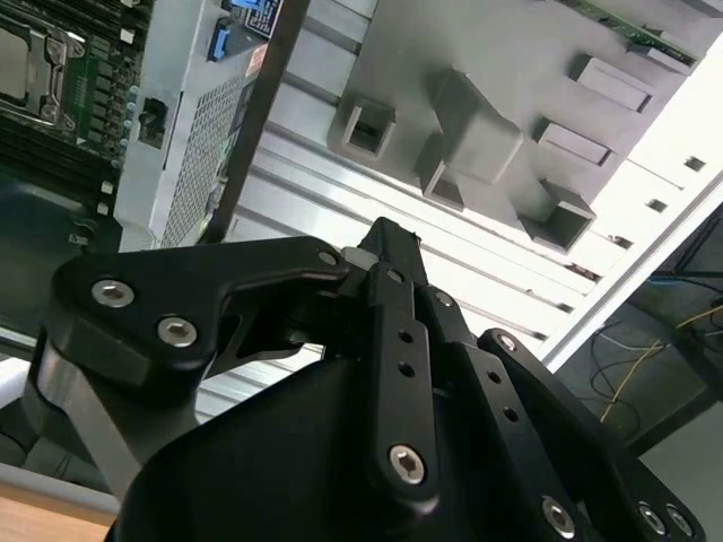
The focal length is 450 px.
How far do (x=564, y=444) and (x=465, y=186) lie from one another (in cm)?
28.2

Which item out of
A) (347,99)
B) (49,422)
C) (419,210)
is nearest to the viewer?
(49,422)

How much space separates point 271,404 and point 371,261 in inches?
2.93

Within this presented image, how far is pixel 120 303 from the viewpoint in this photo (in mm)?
74

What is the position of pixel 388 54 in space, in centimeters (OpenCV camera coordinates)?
(2.0, -14.9, 31.1)

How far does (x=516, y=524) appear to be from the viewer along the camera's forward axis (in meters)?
0.066

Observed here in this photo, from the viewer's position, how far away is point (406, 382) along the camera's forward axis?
0.083 meters

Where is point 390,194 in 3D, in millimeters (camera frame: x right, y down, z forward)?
(25, -61, 373)

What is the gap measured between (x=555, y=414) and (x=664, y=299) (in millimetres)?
1522

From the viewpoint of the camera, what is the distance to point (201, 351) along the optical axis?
0.239ft

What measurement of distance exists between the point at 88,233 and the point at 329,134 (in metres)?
0.203

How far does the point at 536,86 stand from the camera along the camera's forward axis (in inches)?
12.44

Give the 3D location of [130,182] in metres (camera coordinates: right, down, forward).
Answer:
(-0.100, -0.037, 0.194)

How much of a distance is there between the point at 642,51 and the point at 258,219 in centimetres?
30.7

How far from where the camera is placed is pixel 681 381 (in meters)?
1.535

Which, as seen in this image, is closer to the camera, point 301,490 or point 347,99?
point 301,490

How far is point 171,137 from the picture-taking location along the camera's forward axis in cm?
18.4

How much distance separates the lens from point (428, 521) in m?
0.065

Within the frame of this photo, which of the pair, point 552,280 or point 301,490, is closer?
point 301,490

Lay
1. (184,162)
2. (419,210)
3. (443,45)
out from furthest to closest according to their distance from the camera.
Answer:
1. (419,210)
2. (443,45)
3. (184,162)

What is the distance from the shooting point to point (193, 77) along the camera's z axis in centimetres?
17.9

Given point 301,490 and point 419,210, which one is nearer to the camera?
point 301,490

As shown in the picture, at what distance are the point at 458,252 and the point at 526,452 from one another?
0.332 meters
